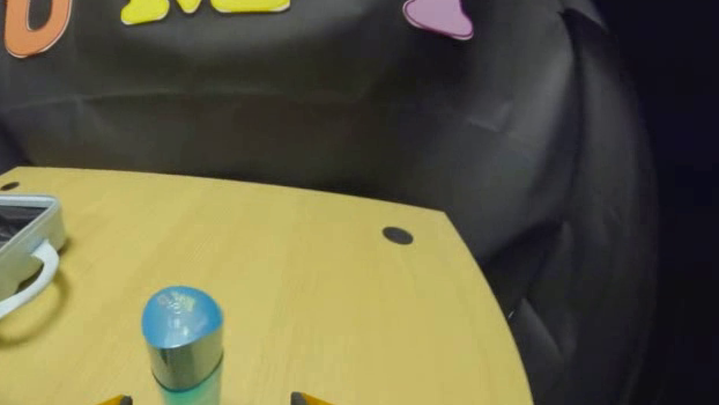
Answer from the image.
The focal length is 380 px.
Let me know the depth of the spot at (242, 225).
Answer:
Close to 0.520 metres.
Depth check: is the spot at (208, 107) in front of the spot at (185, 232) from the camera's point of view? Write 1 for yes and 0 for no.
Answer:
0
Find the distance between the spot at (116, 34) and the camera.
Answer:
Around 0.533 metres.
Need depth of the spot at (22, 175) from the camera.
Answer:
Close to 0.574 metres.
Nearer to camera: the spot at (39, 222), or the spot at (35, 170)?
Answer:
The closer one is the spot at (39, 222).
